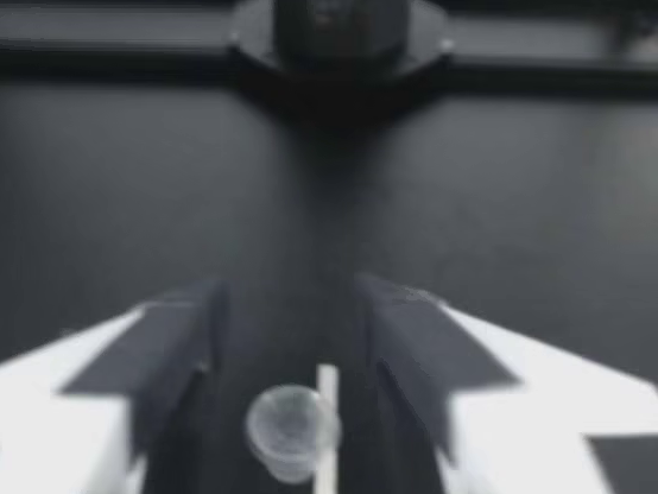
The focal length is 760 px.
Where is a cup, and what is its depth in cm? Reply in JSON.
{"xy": [292, 430], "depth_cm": 37.1}
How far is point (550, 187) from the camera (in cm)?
56.3
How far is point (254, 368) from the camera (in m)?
0.437
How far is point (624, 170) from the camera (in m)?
0.579
